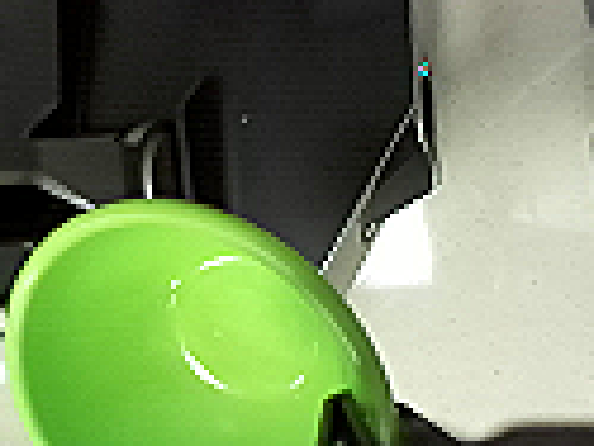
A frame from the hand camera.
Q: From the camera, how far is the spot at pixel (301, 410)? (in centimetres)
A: 16.0 cm
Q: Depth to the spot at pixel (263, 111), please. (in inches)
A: 17.3 in
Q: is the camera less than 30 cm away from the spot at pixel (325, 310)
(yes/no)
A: yes
